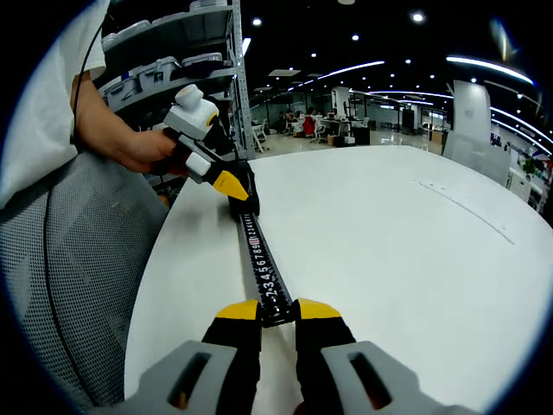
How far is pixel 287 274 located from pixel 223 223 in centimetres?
14.9

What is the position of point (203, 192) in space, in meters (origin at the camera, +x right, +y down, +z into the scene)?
(-0.189, -0.053, 0.423)

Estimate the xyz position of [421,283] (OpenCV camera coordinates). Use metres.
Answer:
(0.148, 0.073, 0.139)

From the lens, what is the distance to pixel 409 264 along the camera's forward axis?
0.541 feet

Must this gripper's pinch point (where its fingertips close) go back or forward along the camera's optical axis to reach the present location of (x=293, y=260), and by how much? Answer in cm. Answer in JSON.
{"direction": "forward", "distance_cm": 7.6}

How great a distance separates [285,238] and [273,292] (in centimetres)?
11.7

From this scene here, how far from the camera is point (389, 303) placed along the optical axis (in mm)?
133

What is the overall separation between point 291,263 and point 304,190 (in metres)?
0.20

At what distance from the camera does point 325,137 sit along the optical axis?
472.0 cm

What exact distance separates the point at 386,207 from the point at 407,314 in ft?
0.67

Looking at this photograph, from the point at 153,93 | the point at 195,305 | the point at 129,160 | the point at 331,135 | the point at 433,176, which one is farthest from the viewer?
the point at 331,135

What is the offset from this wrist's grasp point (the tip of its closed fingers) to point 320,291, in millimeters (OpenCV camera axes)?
(34, 12, 34)

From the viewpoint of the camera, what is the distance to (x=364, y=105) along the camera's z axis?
5076mm

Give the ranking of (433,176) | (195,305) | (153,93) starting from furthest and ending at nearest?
(153,93)
(433,176)
(195,305)

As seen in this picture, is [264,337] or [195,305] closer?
[264,337]

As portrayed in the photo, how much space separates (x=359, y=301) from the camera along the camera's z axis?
0.14m

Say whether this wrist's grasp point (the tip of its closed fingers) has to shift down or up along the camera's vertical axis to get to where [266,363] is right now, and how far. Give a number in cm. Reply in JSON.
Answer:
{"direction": "down", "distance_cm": 5.1}

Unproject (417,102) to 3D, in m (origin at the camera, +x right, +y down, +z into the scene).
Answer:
(4.953, -3.996, 4.228)

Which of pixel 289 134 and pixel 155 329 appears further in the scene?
pixel 289 134

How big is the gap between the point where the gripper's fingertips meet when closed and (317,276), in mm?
62

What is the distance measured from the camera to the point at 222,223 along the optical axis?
28.5cm

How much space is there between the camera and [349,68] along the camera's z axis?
401.2 cm

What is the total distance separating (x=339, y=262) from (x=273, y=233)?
0.10 meters

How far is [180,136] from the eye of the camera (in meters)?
0.22

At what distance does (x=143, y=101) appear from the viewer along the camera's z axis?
728mm

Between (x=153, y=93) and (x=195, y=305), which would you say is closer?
(x=195, y=305)

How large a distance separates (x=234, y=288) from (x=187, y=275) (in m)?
0.07
